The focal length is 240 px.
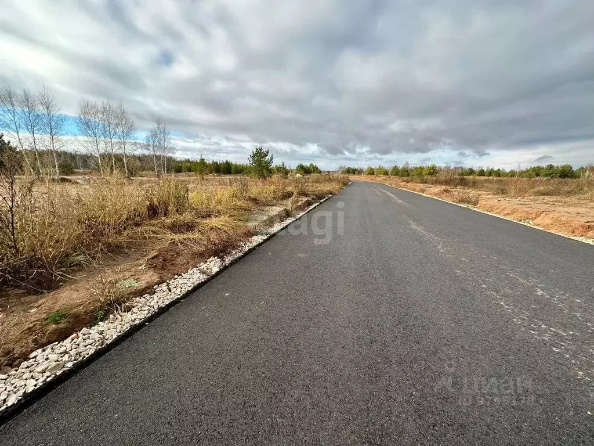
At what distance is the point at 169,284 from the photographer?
343cm

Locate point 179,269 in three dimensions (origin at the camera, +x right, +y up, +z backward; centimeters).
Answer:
(-191, -75, -398)

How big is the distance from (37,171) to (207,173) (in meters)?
45.0

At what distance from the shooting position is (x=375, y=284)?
3668 mm

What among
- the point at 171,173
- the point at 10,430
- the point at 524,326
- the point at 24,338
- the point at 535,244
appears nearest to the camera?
the point at 10,430

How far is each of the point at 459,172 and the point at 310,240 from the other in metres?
55.8

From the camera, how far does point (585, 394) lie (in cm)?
183

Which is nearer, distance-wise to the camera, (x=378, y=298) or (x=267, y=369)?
(x=267, y=369)

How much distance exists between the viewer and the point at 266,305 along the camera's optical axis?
10.1 feet

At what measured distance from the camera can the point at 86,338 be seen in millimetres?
2301

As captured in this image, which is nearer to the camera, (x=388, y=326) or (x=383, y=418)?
(x=383, y=418)

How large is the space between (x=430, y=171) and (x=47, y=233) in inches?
2618

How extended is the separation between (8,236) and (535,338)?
656 cm

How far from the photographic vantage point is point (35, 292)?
10.1ft

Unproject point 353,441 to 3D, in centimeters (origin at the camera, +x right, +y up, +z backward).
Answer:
(34, -132, -148)

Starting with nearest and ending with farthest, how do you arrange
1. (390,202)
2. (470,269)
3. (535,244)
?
(470,269)
(535,244)
(390,202)

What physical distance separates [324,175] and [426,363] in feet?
128

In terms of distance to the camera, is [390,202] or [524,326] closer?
[524,326]

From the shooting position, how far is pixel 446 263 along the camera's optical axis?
4.57 meters

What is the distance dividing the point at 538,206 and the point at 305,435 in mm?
16296

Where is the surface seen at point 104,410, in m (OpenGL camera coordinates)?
(-1.33, -1.29, -1.68)

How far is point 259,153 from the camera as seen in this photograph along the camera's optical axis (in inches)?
912

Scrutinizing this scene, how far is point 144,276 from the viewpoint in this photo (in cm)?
352
